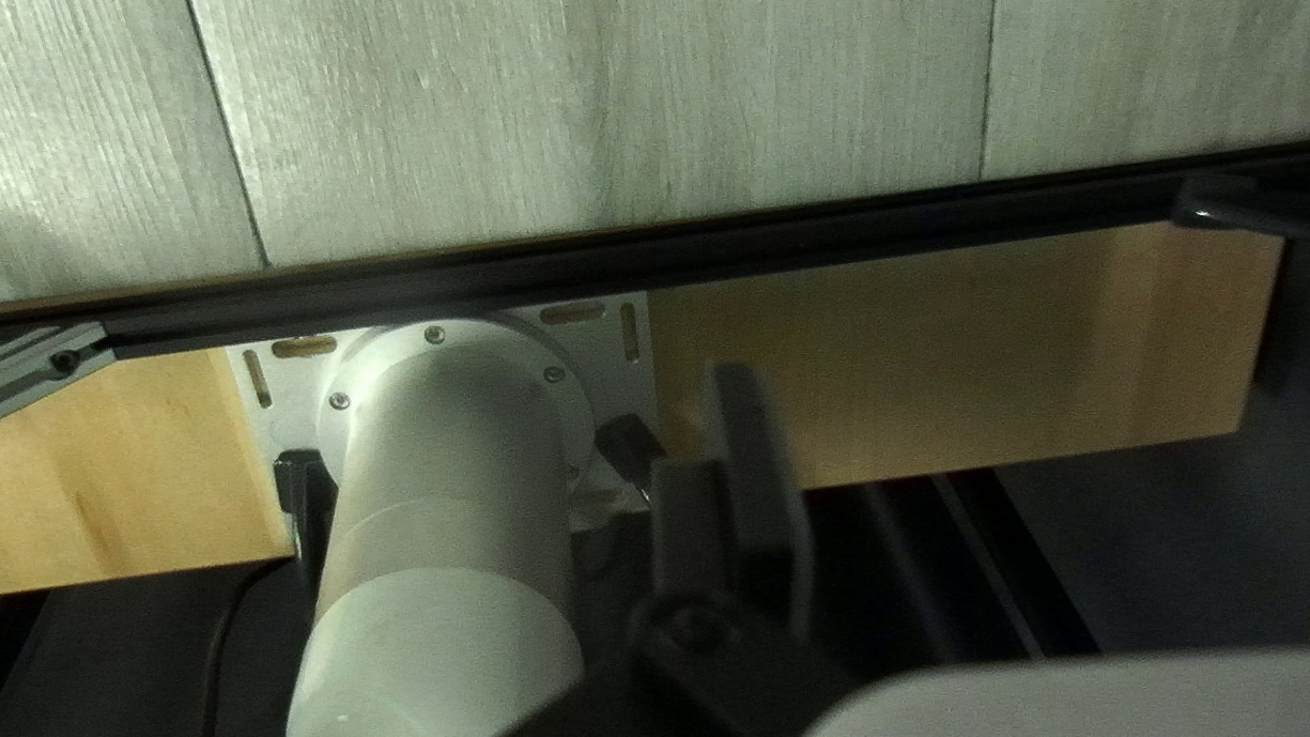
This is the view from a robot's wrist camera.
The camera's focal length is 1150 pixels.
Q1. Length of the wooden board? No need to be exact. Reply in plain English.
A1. close to 0.29 metres

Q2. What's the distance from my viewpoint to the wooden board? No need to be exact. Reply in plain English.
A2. The camera is 0.54 metres from the wooden board.

